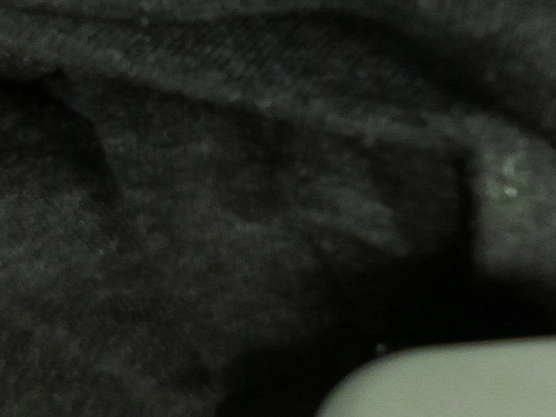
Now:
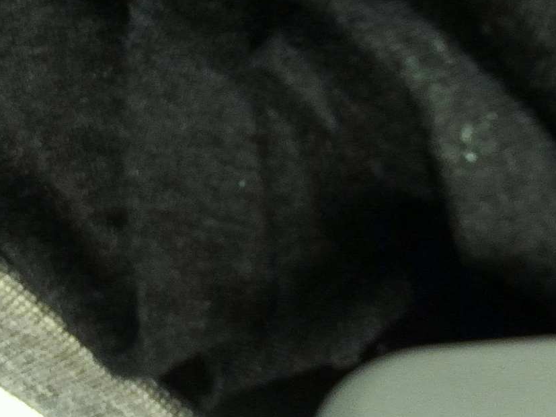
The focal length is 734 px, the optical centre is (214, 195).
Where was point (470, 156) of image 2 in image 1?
moved
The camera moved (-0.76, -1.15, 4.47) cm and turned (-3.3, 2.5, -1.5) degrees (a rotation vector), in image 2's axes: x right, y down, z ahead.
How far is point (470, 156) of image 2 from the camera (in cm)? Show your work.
In image 1: it moved, so can't triangulate
Depth by eye ≈ 9.0 cm
